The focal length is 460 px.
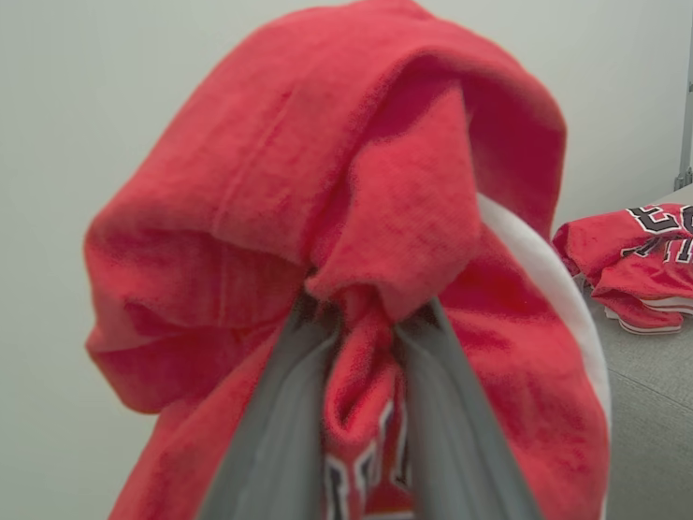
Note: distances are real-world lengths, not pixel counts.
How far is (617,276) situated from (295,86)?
47.8 centimetres

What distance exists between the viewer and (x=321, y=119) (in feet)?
0.271

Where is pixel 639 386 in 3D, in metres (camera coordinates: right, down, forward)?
(0.284, 0.124, 0.430)

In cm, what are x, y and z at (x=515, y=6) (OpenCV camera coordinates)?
(31.9, -48.0, 81.2)

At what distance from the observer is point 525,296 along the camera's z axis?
0.325ft

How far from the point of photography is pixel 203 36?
0.577m

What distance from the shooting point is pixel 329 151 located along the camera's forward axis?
3.21 inches

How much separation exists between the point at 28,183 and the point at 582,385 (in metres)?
0.605

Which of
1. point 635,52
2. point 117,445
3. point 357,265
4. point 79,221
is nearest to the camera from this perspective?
point 357,265

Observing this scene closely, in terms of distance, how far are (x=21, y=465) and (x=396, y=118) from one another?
0.724m

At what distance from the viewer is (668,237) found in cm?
45.9

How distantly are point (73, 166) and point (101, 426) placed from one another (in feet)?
1.142

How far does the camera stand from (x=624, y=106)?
105.3 centimetres

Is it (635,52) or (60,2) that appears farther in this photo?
(635,52)

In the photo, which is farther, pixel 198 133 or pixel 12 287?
pixel 12 287

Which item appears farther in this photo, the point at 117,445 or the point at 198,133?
the point at 117,445

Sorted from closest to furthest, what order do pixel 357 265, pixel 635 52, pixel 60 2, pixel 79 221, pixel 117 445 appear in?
1. pixel 357 265
2. pixel 60 2
3. pixel 79 221
4. pixel 117 445
5. pixel 635 52

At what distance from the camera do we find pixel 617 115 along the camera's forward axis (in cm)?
105.2

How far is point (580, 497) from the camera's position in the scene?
93mm

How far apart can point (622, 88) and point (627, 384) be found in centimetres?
89.1

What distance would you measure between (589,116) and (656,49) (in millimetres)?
306

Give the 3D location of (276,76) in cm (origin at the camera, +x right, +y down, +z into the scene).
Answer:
(-1.4, -3.6, 8.9)

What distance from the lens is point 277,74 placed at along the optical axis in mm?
89
